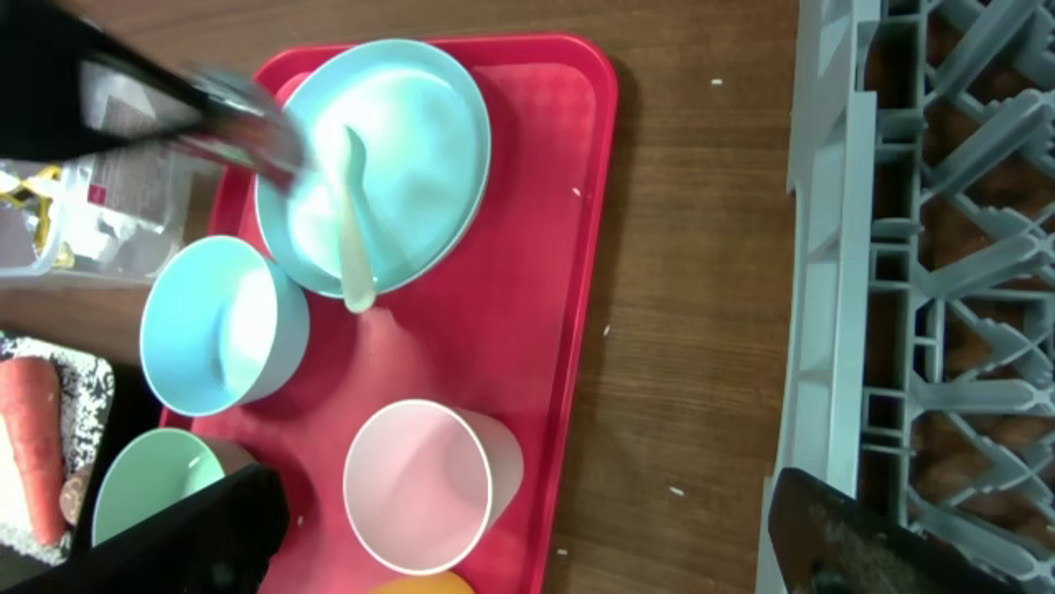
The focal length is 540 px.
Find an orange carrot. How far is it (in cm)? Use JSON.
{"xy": [30, 395], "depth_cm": 42.0}
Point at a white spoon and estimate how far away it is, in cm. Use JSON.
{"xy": [338, 149], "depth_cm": 38.7}
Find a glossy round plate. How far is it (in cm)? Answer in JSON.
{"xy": [398, 89], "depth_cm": 38.6}
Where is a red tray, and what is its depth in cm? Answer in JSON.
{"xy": [467, 340], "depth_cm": 33.8}
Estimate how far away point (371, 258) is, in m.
0.357
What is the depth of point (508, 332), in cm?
33.0
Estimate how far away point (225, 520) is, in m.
0.077
